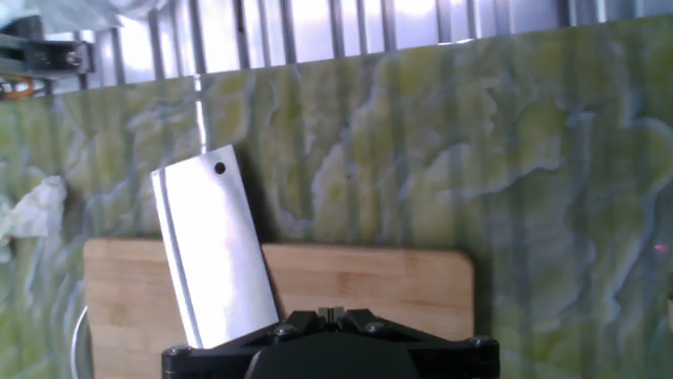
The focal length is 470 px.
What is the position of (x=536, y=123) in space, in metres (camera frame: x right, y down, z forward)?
(0.136, -0.042, 0.329)

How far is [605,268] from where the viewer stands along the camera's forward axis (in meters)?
0.32

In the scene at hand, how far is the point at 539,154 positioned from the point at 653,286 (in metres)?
0.11

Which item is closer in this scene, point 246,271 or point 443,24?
point 443,24

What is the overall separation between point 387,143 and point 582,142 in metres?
0.13

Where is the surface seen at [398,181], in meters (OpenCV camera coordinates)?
(0.044, -0.003, 0.362)

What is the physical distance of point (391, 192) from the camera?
0.36 metres

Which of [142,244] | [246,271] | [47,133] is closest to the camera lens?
[246,271]

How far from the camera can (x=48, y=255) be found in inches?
18.54

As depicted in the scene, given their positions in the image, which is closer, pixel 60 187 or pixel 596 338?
pixel 596 338

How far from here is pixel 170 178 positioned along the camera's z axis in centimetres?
39.9

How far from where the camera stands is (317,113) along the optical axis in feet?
1.23

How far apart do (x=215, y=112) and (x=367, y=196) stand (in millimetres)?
149

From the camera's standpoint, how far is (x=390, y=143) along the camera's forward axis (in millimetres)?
361

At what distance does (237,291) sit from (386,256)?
0.414 ft

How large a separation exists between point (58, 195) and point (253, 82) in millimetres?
214

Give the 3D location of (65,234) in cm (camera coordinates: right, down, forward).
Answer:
(-26.5, 4.7, 46.2)

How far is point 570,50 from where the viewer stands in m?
0.32

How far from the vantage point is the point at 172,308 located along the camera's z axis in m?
0.41

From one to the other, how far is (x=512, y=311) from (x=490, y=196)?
8.4 cm

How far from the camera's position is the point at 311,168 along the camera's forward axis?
382 millimetres

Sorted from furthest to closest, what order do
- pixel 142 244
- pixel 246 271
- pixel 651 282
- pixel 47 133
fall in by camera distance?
pixel 47 133 → pixel 142 244 → pixel 246 271 → pixel 651 282

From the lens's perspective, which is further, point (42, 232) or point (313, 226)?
point (42, 232)
